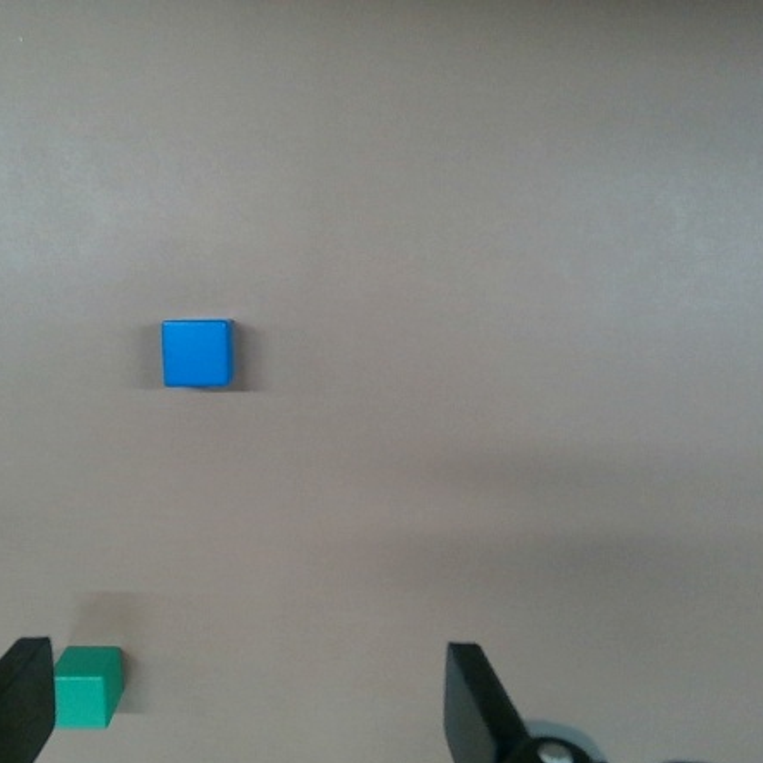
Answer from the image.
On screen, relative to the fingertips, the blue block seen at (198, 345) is higher.
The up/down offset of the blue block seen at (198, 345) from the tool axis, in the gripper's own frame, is 2.9 inches up.
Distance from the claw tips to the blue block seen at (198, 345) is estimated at 14.4 inches.
